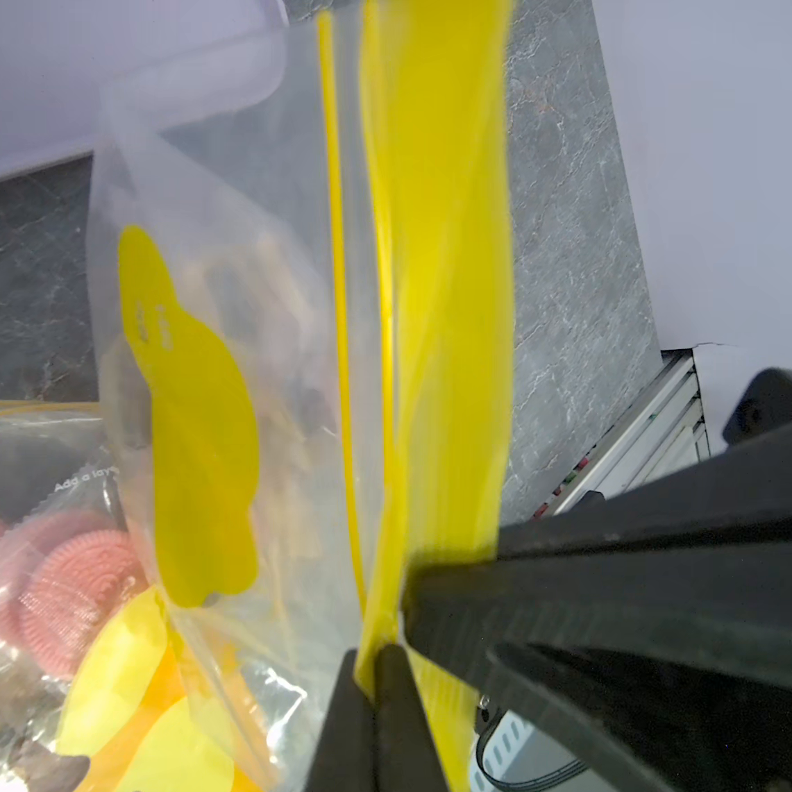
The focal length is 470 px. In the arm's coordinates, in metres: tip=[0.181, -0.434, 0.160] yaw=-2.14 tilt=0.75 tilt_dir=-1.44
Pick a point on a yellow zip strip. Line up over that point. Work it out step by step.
Yellow zip strip: at (3, 403)
Where the gripper would land: (180, 528)
Error right in the image ≈ -0.062 m
Error up in the image ≈ 0.053 m
Image right, in the arm's axes = (cos(yaw), sin(yaw)) = (cos(-2.14), sin(-2.14)) = (-0.539, -0.842)
Image up, in the arm's axes = (-sin(yaw), cos(yaw)) = (0.842, -0.539)
Move = error right × image right + error up × image up = -0.062 × (-0.539, -0.842) + 0.053 × (0.842, -0.539) = (0.078, 0.024) m
Goal = tip + move = (0.181, -0.434) + (0.078, 0.024) = (0.259, -0.410) m
Distance to move = √(0.078² + 0.024²) = 0.082 m
Lined up before moving (within 0.02 m)? 0.082 ≥ 0.02, so no
